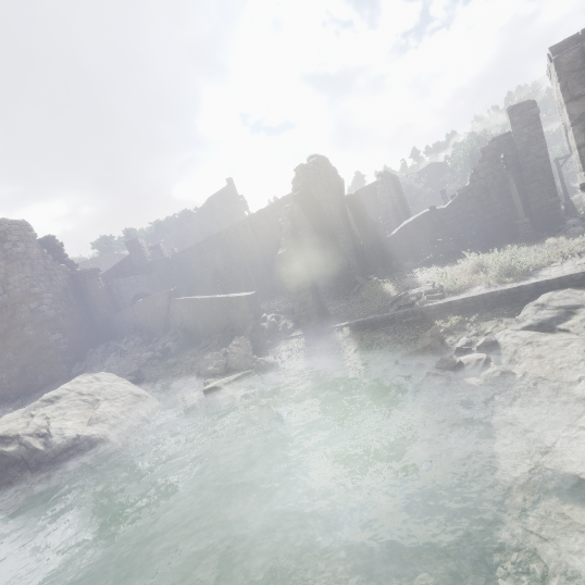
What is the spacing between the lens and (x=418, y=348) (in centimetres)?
994

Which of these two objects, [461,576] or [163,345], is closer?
[461,576]

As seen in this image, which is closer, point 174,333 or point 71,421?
point 71,421

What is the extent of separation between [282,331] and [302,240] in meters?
4.32

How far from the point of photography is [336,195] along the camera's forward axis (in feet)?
66.0

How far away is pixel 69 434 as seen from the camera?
1067cm

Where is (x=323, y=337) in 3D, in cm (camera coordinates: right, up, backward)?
(131, -187, -1426)

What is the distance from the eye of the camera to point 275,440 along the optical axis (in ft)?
29.4

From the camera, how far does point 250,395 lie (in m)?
12.5

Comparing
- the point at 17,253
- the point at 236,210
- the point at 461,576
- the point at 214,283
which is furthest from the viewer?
the point at 236,210

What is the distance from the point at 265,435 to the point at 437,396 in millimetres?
4514

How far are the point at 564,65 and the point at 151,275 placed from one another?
104ft

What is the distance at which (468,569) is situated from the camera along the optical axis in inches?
187

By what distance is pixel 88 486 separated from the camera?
33.7ft

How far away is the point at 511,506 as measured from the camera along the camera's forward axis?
5224 millimetres

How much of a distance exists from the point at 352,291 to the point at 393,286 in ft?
7.15

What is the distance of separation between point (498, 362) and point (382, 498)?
4.31 m

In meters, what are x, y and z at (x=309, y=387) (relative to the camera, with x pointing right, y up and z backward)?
(0.59, -3.17, -11.47)

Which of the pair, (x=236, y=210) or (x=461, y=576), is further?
(x=236, y=210)

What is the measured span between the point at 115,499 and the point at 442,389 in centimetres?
1006

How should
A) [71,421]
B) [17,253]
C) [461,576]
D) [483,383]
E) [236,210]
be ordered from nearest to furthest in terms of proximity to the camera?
[461,576] → [483,383] → [71,421] → [17,253] → [236,210]

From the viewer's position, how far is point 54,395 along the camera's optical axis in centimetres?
1265

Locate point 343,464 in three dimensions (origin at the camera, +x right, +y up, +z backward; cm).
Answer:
(120, -405, -801)
